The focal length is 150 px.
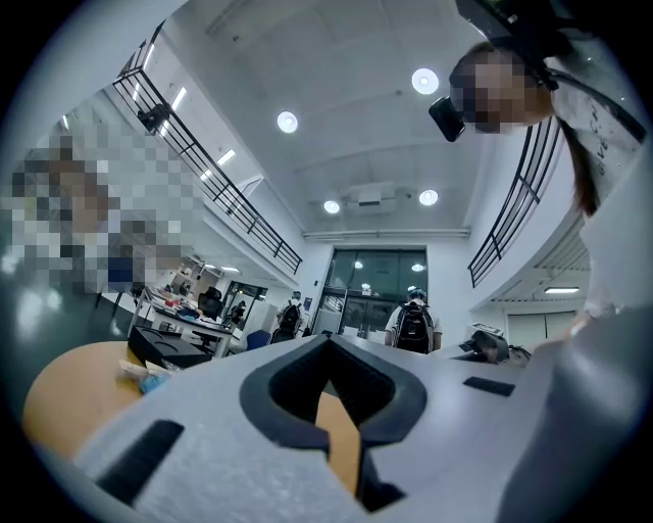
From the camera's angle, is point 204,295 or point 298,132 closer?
point 204,295

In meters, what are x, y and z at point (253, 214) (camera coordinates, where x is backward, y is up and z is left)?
(-4.033, 1.323, 2.085)

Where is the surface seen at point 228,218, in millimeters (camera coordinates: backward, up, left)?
(-3174, 993, 2311)

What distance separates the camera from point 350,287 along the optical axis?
496.7 centimetres

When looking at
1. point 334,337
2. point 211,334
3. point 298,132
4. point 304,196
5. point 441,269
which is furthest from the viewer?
point 304,196

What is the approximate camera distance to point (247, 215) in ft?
12.81

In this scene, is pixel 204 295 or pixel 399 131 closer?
pixel 204 295

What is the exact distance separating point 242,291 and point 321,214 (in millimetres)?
4377

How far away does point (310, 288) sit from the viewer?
5.15m

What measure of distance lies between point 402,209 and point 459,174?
1.93 meters

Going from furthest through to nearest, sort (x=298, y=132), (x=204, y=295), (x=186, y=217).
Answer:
(x=298, y=132) → (x=186, y=217) → (x=204, y=295)

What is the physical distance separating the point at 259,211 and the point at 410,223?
477.1 centimetres

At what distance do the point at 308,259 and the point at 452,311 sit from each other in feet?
16.05

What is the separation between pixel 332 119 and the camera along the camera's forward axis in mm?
2869

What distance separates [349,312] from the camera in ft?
15.09

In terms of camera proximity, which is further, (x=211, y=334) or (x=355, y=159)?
(x=355, y=159)

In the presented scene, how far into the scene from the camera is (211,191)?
2.82 metres

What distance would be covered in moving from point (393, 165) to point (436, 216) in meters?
2.12

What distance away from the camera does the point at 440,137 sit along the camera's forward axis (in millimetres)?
2464

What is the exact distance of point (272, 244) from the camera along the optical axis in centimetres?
457.0

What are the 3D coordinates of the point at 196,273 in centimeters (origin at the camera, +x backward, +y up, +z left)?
(-283.3, -28.4, 291.6)

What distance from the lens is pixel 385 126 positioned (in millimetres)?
2731

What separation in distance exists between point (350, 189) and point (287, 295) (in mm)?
4034
